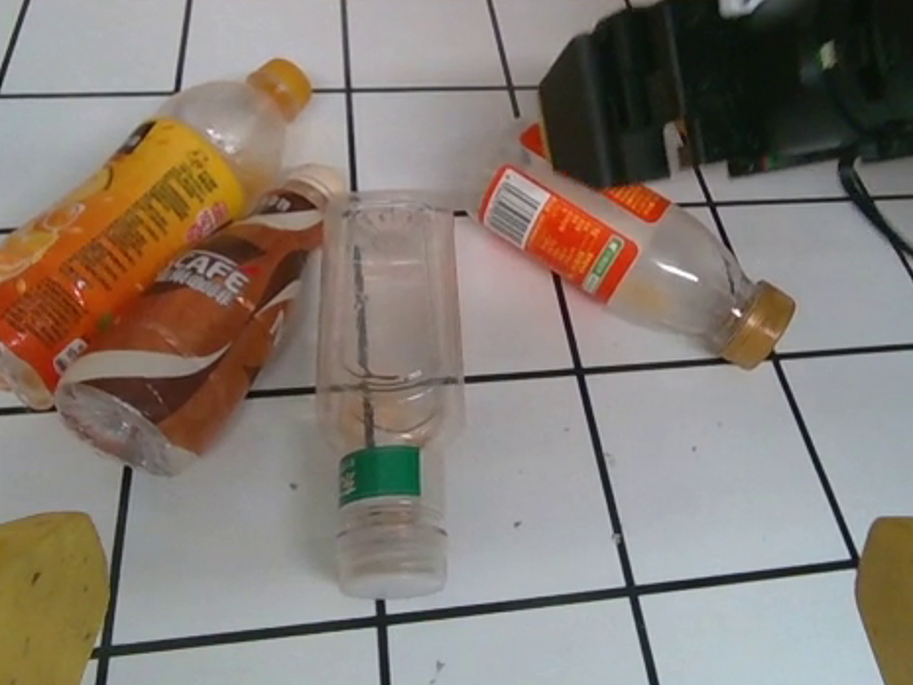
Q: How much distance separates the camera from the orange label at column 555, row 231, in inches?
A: The camera is 14.1 in from the orange label at column 555, row 231.
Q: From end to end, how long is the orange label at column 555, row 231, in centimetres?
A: 7.4 cm, roughly.
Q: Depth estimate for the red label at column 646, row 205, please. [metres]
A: The camera is 0.355 m from the red label at column 646, row 205.
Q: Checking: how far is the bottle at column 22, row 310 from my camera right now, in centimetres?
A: 29.3 cm from the camera.
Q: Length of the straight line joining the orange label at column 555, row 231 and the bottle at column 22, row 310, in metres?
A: Roughly 0.221 m in a straight line.
